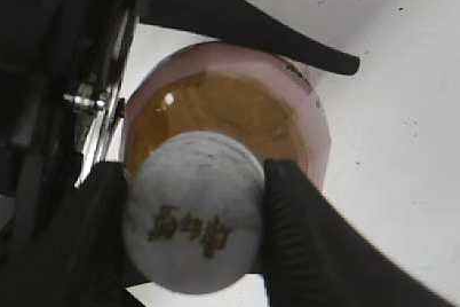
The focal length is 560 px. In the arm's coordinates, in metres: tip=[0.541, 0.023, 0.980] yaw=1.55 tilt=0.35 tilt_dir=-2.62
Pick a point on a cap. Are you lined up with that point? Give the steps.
Cap: at (197, 228)
Where the gripper would land: (196, 204)
Offset right in the picture ≈ 0.003 m
Offset up in the picture ≈ 0.001 m
Picture right, in the arm's axes = (cos(yaw), sin(yaw)) = (cos(1.55), sin(1.55)) = (0.021, 1.000)
Picture up, in the arm's axes = (-sin(yaw), cos(yaw)) = (-1.000, 0.021)
Move = offset right * picture right + offset up * picture up = 0.003 * (0.021, 1.000) + 0.001 * (-1.000, 0.021) = (-0.001, 0.003) m
New position = tip + move = (0.541, 0.023) + (-0.001, 0.003) = (0.540, 0.026) m
Distance to move = sqrt((-0.001)^2 + 0.003^2) = 0.003 m
Lined up (within 0.02 m)? 0.003 < 0.02, so yes
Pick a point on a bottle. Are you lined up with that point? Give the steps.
Bottle: at (228, 102)
Where the gripper would land: (196, 204)
Offset right in the picture ≈ 0.004 m
Offset up in the picture ≈ 0.018 m
Picture right, in the arm's axes = (cos(yaw), sin(yaw)) = (cos(1.55), sin(1.55)) = (0.021, 1.000)
Picture up, in the arm's axes = (-sin(yaw), cos(yaw)) = (-1.000, 0.021)
Move = offset right * picture right + offset up * picture up = 0.004 * (0.021, 1.000) + 0.018 * (-1.000, 0.021) = (-0.018, 0.004) m
New position = tip + move = (0.541, 0.023) + (-0.018, 0.004) = (0.523, 0.027) m
Distance to move = sqrt((-0.018)^2 + 0.004^2) = 0.018 m
Lined up (within 0.02 m)? 0.018 < 0.02, so yes
